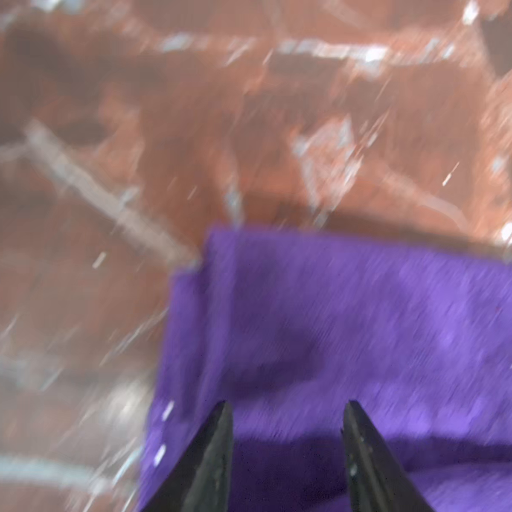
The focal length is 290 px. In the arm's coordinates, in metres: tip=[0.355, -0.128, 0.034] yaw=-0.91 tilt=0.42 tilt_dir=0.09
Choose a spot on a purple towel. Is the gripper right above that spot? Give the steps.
Purple towel: at (493, 361)
Where the gripper would land: (276, 396)
Gap right in the image ≈ 0.096 m
Gap up in the image ≈ 0.003 m
Image right, in the arm's axes = (cos(yaw), sin(yaw)) = (cos(-0.91), sin(-0.91)) = (0.614, -0.790)
Image up, in the arm's axes = (-sin(yaw), cos(yaw)) = (0.790, 0.614)
Move = gap right · image right + gap up · image up = 0.096 · (0.614, -0.790) + 0.003 · (0.790, 0.614) = (0.061, -0.074) m
Target = tip + move = (0.355, -0.128) + (0.061, -0.074) = (0.416, -0.202) m
Length of the move = √(0.061² + (-0.074)²) = 0.096 m
Lined up (within 0.02 m)? 0.096 ≥ 0.02, so no
